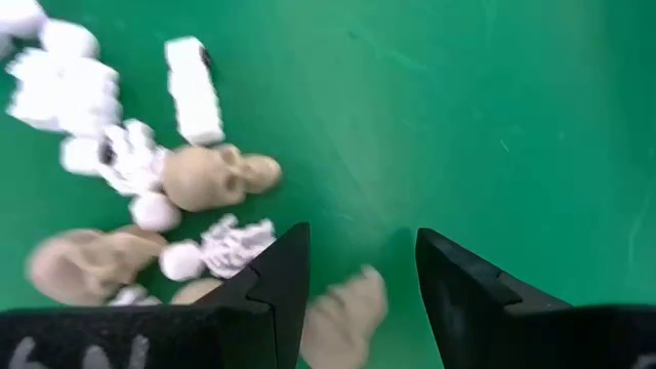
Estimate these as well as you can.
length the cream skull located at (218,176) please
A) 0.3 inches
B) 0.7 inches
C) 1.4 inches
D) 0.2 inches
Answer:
C) 1.4 inches
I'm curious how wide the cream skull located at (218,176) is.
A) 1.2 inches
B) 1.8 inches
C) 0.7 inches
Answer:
C) 0.7 inches
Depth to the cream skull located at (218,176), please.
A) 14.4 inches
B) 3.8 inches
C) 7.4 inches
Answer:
B) 3.8 inches
